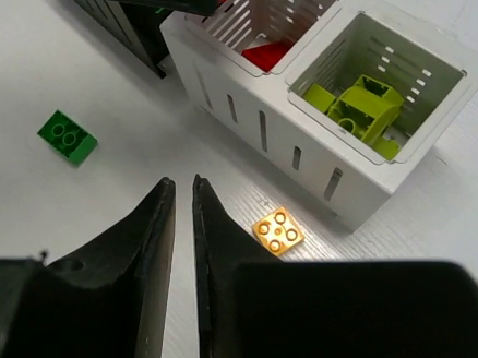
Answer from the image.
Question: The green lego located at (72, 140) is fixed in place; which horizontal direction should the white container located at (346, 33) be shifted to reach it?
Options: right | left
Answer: left

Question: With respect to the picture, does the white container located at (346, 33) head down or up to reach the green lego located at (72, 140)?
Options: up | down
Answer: down

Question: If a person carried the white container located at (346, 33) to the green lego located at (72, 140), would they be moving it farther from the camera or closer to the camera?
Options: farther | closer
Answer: farther

